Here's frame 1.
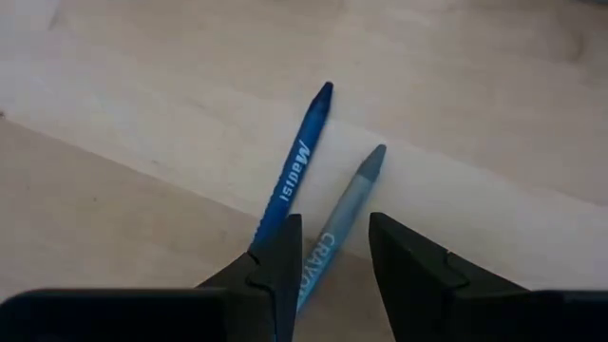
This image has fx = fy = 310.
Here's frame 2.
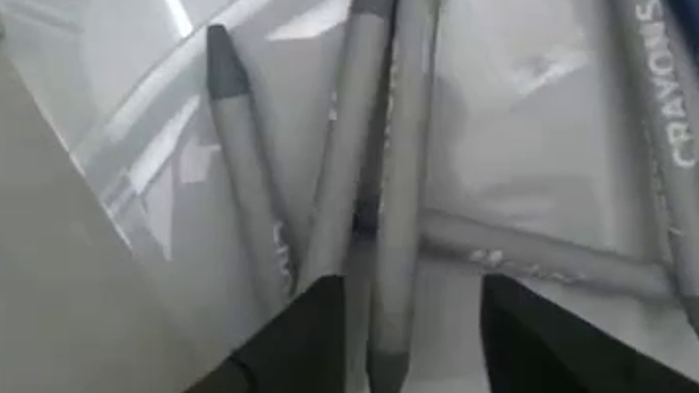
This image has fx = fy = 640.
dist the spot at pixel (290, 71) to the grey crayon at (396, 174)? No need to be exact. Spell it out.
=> Twenty-eight millimetres
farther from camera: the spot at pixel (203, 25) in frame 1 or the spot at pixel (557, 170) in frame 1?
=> The spot at pixel (203, 25) in frame 1
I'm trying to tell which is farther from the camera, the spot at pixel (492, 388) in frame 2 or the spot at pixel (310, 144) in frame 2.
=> The spot at pixel (310, 144) in frame 2
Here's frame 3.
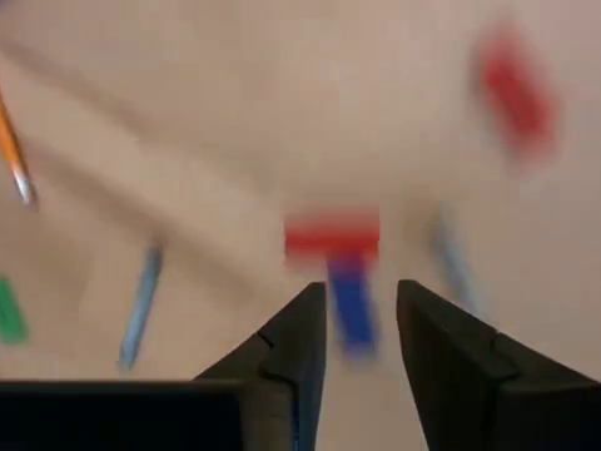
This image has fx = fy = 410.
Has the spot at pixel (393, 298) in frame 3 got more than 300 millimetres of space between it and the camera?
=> No
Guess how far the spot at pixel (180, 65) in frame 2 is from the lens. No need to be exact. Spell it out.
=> One hundred seventeen millimetres
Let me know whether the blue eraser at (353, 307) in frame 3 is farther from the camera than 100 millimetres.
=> Yes
